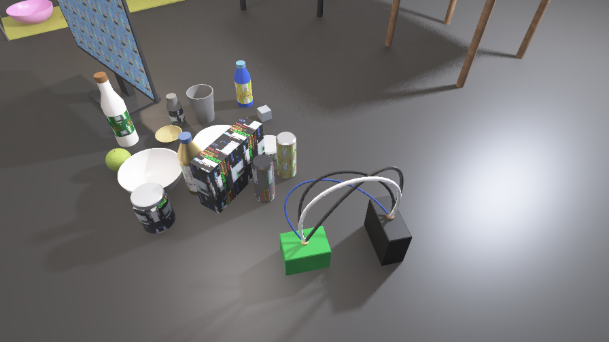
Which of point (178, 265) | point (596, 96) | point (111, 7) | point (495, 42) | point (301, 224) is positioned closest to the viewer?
point (301, 224)

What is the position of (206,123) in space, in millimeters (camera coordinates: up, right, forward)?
(156, -320, 1202)

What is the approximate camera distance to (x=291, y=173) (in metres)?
1.02

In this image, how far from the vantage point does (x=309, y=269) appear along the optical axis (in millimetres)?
831

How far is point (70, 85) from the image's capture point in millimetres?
1344

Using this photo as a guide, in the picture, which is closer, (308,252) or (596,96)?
(308,252)

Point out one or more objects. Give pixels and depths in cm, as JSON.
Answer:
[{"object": "monitor", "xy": [112, 48], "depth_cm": 111.2}, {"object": "bottle", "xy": [175, 110], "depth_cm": 114.3}, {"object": "can", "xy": [286, 155], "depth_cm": 96.6}]

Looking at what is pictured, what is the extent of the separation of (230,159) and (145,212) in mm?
226

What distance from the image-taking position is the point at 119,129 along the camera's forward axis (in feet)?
3.52

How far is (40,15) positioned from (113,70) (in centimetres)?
75.3

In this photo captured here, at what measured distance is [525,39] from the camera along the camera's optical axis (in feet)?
4.81

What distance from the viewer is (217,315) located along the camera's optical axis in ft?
2.51

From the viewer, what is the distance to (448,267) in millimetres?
852

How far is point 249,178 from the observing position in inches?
39.93

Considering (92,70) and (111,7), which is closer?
(111,7)

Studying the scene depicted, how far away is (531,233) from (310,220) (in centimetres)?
55.2

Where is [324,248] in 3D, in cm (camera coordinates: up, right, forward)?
(-17.0, 4.4, 80.4)

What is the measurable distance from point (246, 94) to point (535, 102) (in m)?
1.02
